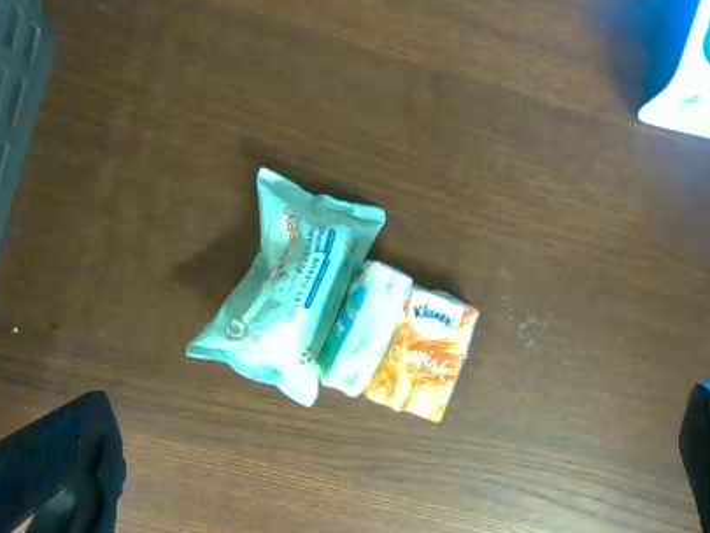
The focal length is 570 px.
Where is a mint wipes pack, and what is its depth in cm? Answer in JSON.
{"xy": [265, 334], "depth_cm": 32.0}
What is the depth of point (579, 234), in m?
0.397
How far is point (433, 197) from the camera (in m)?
0.384
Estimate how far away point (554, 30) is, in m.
0.404
